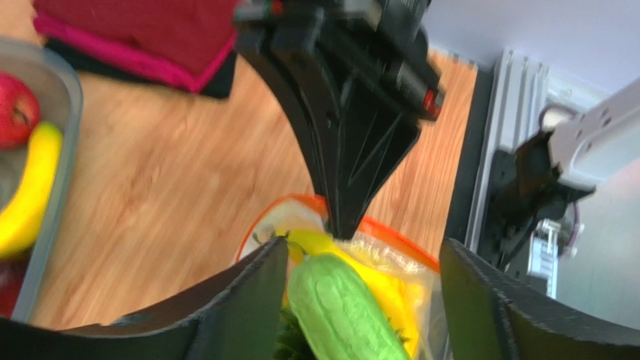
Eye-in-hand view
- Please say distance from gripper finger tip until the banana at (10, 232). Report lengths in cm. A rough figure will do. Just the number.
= 39
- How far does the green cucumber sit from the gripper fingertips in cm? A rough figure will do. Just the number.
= 8
